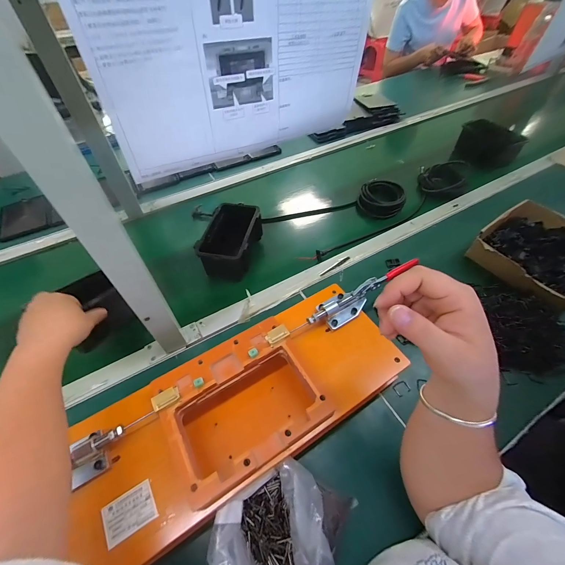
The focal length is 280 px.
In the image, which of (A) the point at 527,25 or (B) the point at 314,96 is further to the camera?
(A) the point at 527,25

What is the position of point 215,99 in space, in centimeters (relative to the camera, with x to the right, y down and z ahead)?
(-7.2, -19.6, 29.9)

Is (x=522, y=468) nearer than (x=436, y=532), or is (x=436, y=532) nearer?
(x=436, y=532)

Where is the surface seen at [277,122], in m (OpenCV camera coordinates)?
(-0.006, -0.199, 0.347)

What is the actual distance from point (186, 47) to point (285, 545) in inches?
21.40

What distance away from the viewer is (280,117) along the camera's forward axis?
0.345 m

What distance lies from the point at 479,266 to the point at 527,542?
0.505 metres

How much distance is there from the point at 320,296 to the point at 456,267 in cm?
33.3

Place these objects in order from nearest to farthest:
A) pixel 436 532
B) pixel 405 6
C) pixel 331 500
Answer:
pixel 436 532, pixel 331 500, pixel 405 6

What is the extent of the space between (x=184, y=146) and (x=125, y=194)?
1.615 feet

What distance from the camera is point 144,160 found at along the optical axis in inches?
12.12

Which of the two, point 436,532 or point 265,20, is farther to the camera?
point 436,532

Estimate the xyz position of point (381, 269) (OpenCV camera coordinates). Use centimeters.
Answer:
(22.3, -2.9, 62.9)

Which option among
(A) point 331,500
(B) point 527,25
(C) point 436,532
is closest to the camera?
(C) point 436,532

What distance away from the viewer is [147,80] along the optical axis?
26.2cm

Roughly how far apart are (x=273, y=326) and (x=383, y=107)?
0.973m

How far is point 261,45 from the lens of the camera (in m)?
0.286

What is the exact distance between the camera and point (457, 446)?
0.925 feet

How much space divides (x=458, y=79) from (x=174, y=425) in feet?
5.496

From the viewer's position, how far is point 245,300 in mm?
572

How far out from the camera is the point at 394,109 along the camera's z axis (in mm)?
1006

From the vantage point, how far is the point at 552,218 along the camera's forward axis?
2.268 ft

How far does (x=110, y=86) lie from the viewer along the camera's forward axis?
0.249 m
